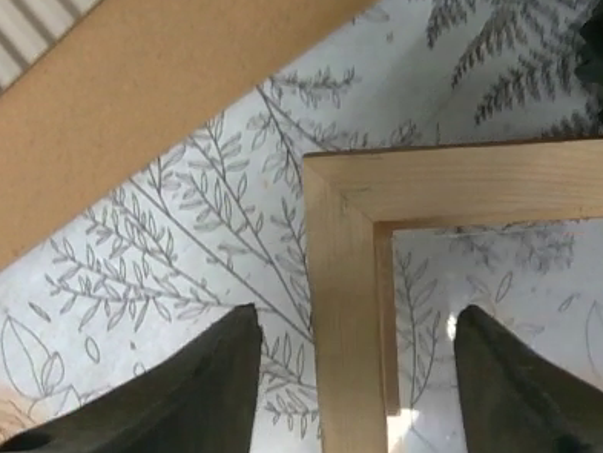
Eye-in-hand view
From the look of it, the surface at (513, 103) is 18.5 centimeters from the camera.
From the look of it, the surface at (177, 148) is 19.4 centimeters from the camera.
From the look of it, the surface at (421, 31) is 18.6 centimeters from the camera.
From the look of it, the surface at (98, 360) is 20.0 centimeters from the camera.
